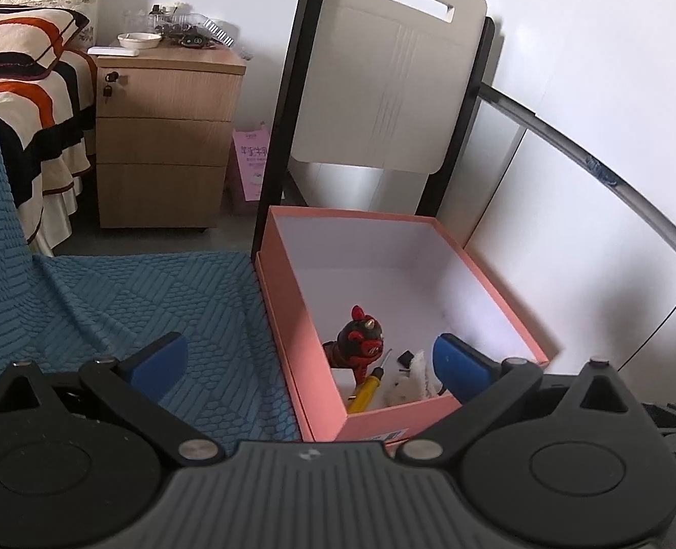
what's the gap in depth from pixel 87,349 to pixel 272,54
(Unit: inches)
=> 32.1
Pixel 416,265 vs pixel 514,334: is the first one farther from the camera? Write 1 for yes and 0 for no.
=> 1
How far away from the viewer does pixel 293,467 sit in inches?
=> 2.2
